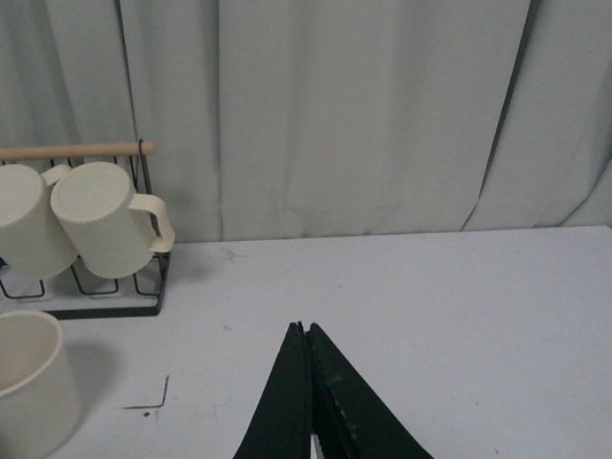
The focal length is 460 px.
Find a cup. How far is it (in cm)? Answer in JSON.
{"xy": [4, 375], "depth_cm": 38.8}
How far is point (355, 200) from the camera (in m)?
0.60
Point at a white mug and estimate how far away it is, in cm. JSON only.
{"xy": [7, 207], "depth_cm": 40.5}
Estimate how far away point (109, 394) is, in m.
0.41
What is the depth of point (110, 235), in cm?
41.9
